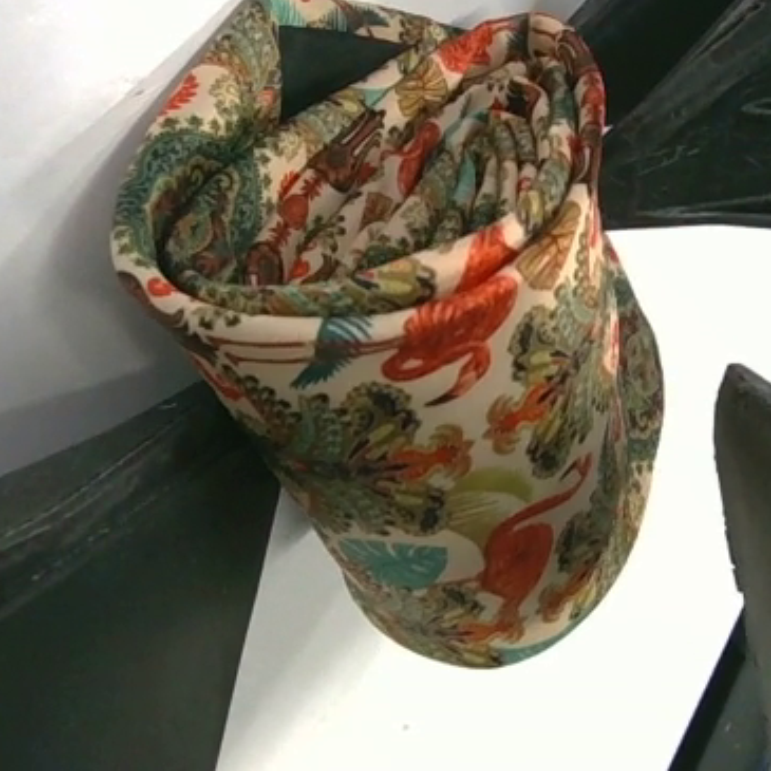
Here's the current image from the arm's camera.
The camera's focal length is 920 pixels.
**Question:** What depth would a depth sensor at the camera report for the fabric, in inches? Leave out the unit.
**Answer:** 4.1

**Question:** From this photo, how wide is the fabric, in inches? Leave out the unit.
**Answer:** 2.1

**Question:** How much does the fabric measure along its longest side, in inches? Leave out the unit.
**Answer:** 4.1

